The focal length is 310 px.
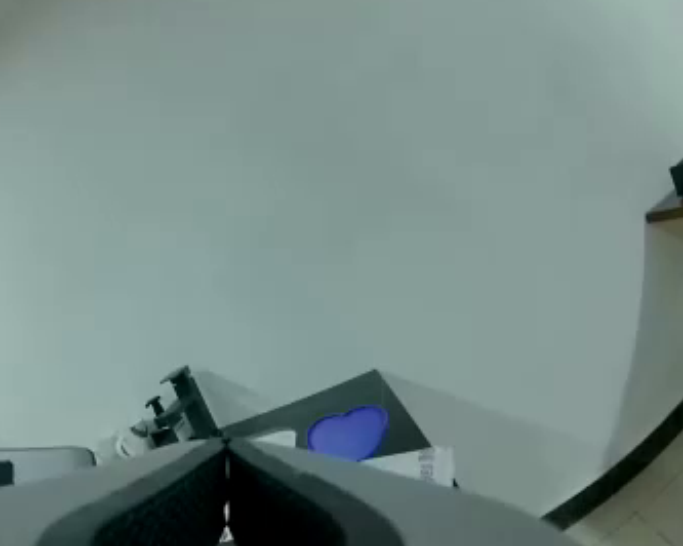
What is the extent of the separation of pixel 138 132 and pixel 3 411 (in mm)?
1012

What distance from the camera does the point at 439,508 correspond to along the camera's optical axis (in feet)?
0.222

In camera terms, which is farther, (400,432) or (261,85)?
(261,85)

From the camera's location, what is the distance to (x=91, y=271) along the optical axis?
0.618 meters

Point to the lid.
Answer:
(345, 432)

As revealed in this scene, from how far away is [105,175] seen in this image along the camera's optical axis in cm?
63.3

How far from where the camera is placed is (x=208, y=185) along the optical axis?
0.671m

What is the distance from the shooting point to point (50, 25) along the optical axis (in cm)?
60.6

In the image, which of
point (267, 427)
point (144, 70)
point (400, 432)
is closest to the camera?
point (400, 432)

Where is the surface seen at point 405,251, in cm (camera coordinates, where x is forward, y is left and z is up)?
(72.2, -14.1, 4.8)

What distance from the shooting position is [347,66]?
0.728 m

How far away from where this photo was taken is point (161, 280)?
0.646 metres

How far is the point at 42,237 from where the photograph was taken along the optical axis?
59.8 cm

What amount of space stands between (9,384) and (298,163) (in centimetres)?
109.9

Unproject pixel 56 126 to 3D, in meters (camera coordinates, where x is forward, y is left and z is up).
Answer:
(0.610, 0.791, 0.470)

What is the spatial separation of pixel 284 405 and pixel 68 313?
0.630 meters

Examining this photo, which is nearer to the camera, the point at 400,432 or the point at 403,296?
the point at 400,432

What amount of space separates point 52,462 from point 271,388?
58.3 cm
